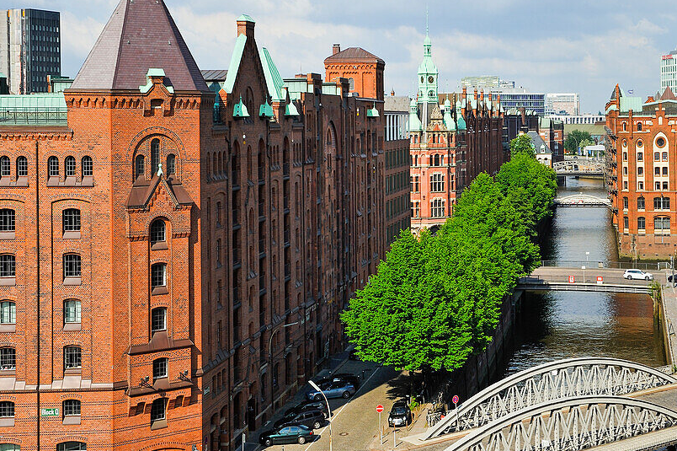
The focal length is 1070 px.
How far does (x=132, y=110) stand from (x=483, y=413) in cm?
3224

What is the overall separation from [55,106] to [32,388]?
17.6 metres

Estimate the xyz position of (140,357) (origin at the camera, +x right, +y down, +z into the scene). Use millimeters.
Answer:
(-12237, 8151, 66302)

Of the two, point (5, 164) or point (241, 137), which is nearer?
point (5, 164)

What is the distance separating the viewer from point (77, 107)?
6506 centimetres

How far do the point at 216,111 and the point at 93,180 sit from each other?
452 inches

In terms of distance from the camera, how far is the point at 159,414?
67451mm

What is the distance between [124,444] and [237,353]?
43.1 ft

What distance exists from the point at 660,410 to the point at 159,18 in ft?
143

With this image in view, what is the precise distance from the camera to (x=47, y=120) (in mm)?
67488

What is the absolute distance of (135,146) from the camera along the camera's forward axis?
216 feet

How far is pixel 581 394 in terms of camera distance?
7793 centimetres

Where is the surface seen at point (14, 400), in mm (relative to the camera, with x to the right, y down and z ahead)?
(-19639, 10615, 65349)

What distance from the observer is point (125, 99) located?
214ft

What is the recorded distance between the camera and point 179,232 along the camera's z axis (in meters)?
67.1

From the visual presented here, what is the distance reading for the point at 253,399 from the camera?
8023 cm

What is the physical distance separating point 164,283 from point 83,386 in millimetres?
7886

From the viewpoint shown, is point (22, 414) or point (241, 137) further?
point (241, 137)

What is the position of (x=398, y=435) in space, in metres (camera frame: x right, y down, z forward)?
(4.36, 15.17, 77.64)

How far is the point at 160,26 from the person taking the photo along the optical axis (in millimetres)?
68783
